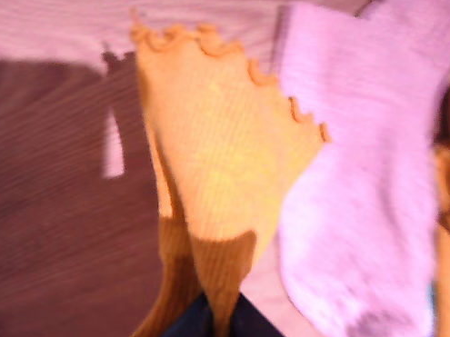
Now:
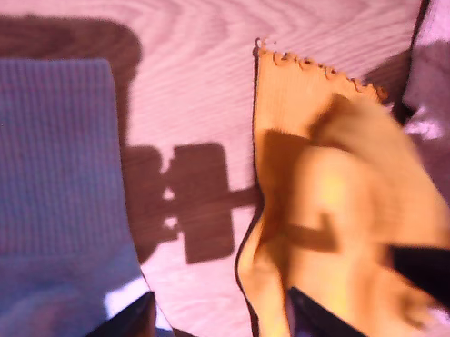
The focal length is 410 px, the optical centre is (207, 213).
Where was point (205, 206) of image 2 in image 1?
[59, 262]
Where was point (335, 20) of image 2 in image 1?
hidden
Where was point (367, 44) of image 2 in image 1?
hidden
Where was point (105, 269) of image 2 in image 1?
out of view
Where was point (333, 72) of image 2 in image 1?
hidden
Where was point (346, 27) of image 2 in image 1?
hidden
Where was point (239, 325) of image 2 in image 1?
out of view
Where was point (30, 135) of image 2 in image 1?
out of view
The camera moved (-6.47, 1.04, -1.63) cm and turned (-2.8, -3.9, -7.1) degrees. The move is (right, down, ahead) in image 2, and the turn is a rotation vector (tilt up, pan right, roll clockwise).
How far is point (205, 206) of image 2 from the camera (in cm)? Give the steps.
Same point in image 1: (59, 262)
Lens distortion: small
With the camera's turn undone = (59, 262) rotated by (2.8, 3.9, 7.1) degrees = (87, 225)
Disparity in x = 87 − 205 = -118 px
Pixels from centre = 87 − 207 = -120 px
Depth = (focal length × move right − pixels from centre × move ahead) / disparity = (410 × (-6.47) − (-120) × (-1.63)) / (-118) = (-2652.7 − 195.6) / (-118) = -2848.3 / (-118) = 24.1 cm
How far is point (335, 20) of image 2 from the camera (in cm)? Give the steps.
Same point in image 1: hidden, so can't triangulate
Depth by eye ≈ 26.8 cm
